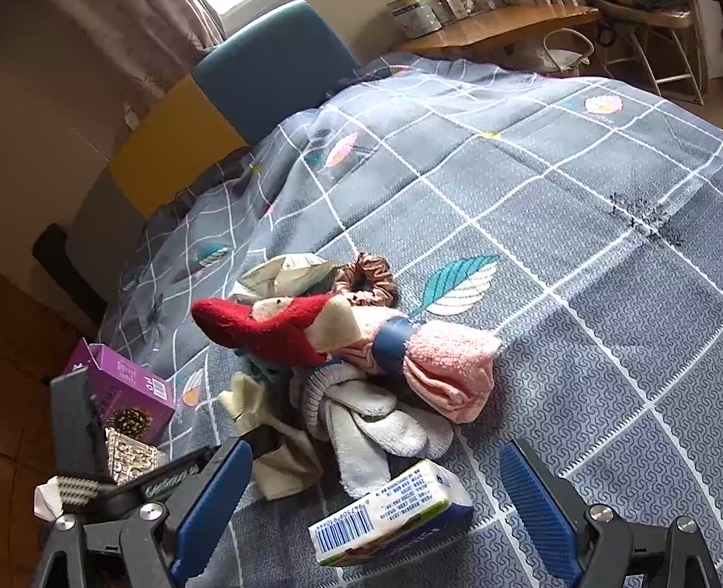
(1) Could you estimate how far the point at (230, 356) is from the camera?
Solution: 35.4 cm
(2) How far from the camera would you say the point at (325, 162) is?
Solution: 48.5 cm
(3) Estimate the camera's range to the point at (559, 218).
Solution: 24.1 cm
